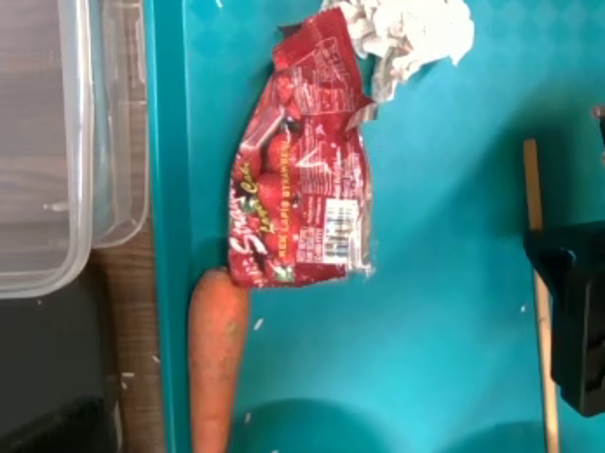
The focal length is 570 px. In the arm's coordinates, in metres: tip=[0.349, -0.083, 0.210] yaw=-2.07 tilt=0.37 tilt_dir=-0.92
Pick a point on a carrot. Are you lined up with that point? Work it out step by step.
Carrot: at (218, 302)
Spot straight below the gripper: (323, 247)
Offset right in the picture: about -0.052 m
Offset up in the picture: about -0.026 m
Picture right, in the arm's axes = (cos(yaw), sin(yaw)) = (cos(-2.07), sin(-2.07)) = (-0.479, -0.878)
Picture up, in the arm's axes = (-sin(yaw), cos(yaw)) = (0.878, -0.479)
Move = offset right * picture right + offset up * picture up = -0.052 * (-0.479, -0.878) + (-0.026) * (0.878, -0.479) = (0.002, 0.058) m
New position = tip + move = (0.349, -0.083) + (0.002, 0.058) = (0.351, -0.025) m
Distance to move = sqrt(0.002^2 + 0.058^2) = 0.058 m
Lined up (within 0.02 m)? 0.058 >= 0.02, so no
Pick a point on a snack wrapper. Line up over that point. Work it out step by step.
Snack wrapper: at (300, 183)
Spot straight below the gripper: (323, 247)
Offset right in the picture: about -0.012 m
Offset up in the picture: about 0.032 m
Picture right, in the arm's axes = (cos(yaw), sin(yaw)) = (cos(-2.07), sin(-2.07)) = (-0.479, -0.878)
Picture up, in the arm's axes = (-sin(yaw), cos(yaw)) = (0.878, -0.479)
Move = offset right * picture right + offset up * picture up = -0.012 * (-0.479, -0.878) + 0.032 * (0.878, -0.479) = (0.034, -0.005) m
New position = tip + move = (0.349, -0.083) + (0.034, -0.005) = (0.383, -0.088) m
Distance to move = sqrt(0.034^2 + (-0.005)^2) = 0.034 m
Lined up before moving (within 0.02 m)? 0.034 >= 0.02, so no
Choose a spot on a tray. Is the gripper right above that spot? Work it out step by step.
Tray: at (389, 391)
Spot straight below the gripper: (323, 247)
Offset right in the picture: about 0.038 m
Offset up in the picture: about -0.088 m
Picture right, in the arm's axes = (cos(yaw), sin(yaw)) = (cos(-2.07), sin(-2.07)) = (-0.479, -0.878)
Picture up, in the arm's axes = (-sin(yaw), cos(yaw)) = (0.878, -0.479)
Move = offset right * picture right + offset up * picture up = 0.038 * (-0.479, -0.878) + (-0.088) * (0.878, -0.479) = (-0.095, 0.009) m
New position = tip + move = (0.349, -0.083) + (-0.095, 0.009) = (0.254, -0.074) m
Distance to move = sqrt((-0.095)^2 + 0.009^2) = 0.095 m
Lined up (within 0.02 m)? 0.095 >= 0.02, so no
